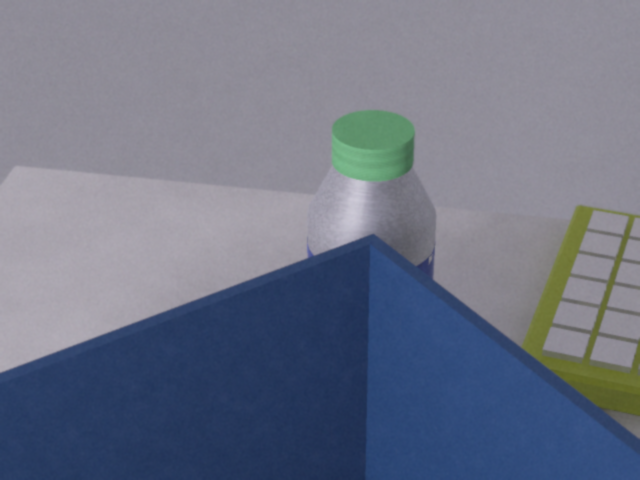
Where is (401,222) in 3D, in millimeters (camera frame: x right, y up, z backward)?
(29, 6, -517)

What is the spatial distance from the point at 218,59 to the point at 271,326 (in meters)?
1.992

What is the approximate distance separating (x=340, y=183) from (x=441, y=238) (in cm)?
16.1

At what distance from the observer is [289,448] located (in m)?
0.470

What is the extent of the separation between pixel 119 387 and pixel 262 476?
7.5 cm

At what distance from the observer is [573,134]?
217.7 cm

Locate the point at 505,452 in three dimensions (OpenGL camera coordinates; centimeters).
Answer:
(5.4, -6.2, -41.8)

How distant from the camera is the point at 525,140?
85.12 inches

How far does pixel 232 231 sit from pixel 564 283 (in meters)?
0.160

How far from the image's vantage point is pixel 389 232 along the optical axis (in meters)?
0.515

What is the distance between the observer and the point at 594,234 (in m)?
0.641

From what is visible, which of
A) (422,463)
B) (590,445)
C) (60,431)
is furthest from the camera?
(422,463)

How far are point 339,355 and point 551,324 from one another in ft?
0.507

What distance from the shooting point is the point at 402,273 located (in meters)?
0.436

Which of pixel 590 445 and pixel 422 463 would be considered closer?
pixel 590 445

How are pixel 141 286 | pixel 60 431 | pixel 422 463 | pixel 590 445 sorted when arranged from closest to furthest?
1. pixel 590 445
2. pixel 60 431
3. pixel 422 463
4. pixel 141 286

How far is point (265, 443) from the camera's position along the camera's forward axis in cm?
46.3

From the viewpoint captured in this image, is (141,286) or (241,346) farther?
(141,286)

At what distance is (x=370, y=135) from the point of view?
513mm

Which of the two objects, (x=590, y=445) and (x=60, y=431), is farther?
(x=60, y=431)

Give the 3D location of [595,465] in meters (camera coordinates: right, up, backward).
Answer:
(0.074, -0.060, -0.382)

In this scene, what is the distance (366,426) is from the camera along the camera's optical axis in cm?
48.8

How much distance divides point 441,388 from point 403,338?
0.069 ft
